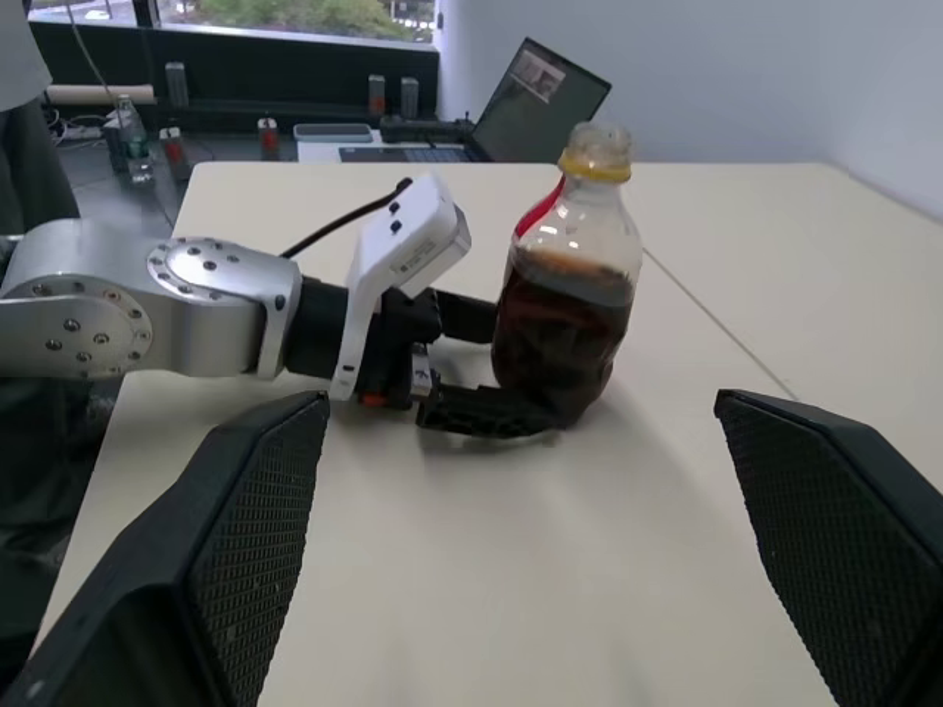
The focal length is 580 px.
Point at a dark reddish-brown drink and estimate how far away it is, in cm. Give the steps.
Pixel: (557, 333)
Opposite edges: (542, 405), (603, 127)
Apparent size = sqrt((603 - 542)**2 + (405 - 127)**2) = 285 px
Physical size ~ 14.1 cm
Distance from the camera = focal length * physical size / apparent size = 580 * 14.1 / 285 = 28.7 cm
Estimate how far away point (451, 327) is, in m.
0.354
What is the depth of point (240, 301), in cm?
26.0
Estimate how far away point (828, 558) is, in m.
0.073
